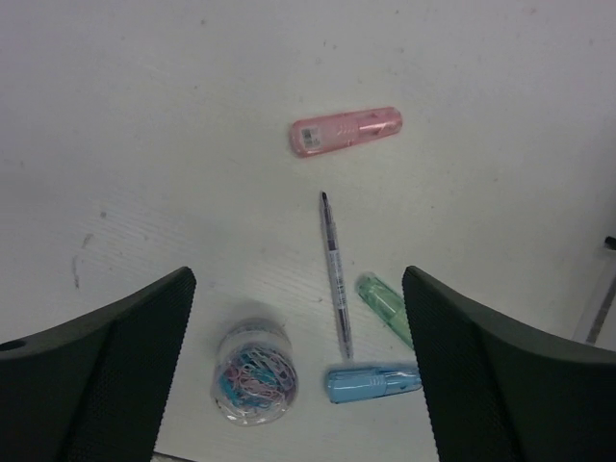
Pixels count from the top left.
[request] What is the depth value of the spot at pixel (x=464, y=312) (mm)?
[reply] 99 millimetres
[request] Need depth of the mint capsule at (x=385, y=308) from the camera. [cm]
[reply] 30.1 centimetres
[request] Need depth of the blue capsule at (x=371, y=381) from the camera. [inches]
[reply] 12.0 inches
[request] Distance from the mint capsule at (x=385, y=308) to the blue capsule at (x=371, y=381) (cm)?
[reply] 6.2 centimetres
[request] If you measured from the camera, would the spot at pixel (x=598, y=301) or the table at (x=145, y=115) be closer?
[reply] The table at (x=145, y=115)
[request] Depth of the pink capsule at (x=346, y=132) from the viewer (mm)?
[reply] 276 millimetres
